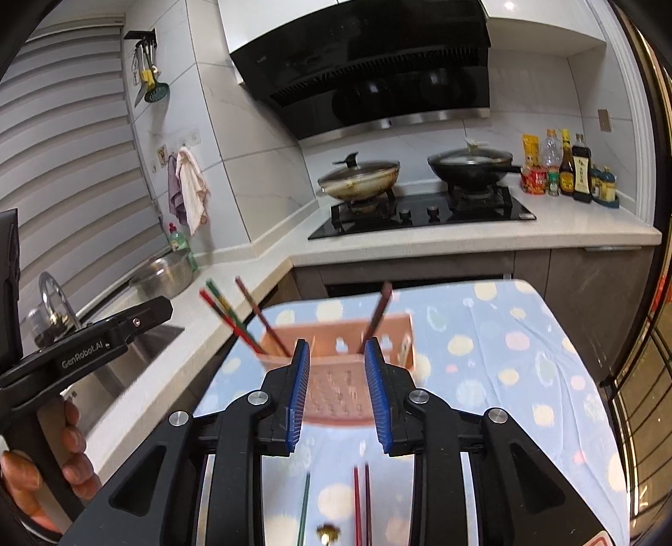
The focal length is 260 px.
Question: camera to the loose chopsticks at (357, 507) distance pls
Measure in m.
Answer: 0.215m

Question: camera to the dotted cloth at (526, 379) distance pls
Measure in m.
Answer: 0.297m

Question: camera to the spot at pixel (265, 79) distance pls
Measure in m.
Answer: 0.772m

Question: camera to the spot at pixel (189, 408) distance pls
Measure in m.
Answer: 0.439m

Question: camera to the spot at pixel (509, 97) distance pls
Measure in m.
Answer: 0.778m

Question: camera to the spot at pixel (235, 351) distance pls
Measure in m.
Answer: 0.544m

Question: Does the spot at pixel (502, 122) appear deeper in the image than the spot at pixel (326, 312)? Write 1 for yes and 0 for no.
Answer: 1

